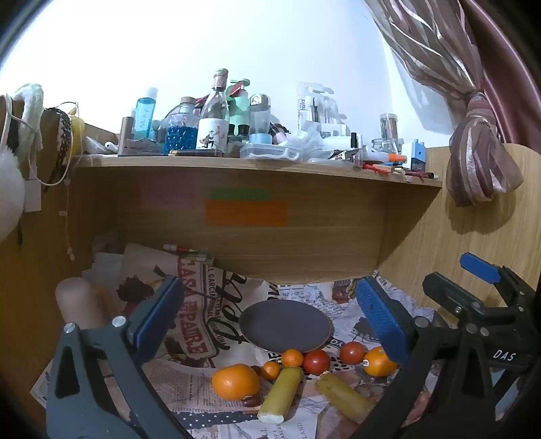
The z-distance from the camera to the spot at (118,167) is 0.25 metres.
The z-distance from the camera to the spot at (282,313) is 0.45 metres.
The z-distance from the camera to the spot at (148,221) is 0.47 metres.
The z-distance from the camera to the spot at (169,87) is 0.43 metres.
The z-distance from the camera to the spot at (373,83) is 0.52 metres.
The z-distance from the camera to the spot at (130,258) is 0.35 metres.
